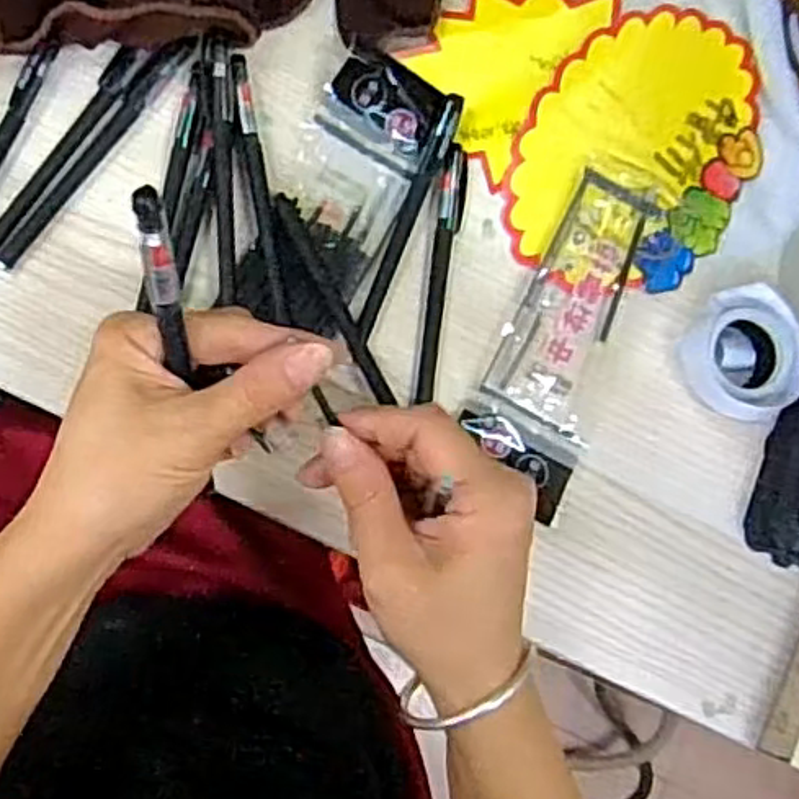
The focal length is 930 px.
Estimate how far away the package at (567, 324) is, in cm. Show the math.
Endpoints: (624, 185), (508, 467)
Real size: about 15.3 cm
Apparent size = sqrt((624 - 508)^2 + (467 - 185)^2) = 305 px
Distance from the camera = focal length * real size / apparent size = 930 * 15.3 / 305 = 46.7 cm
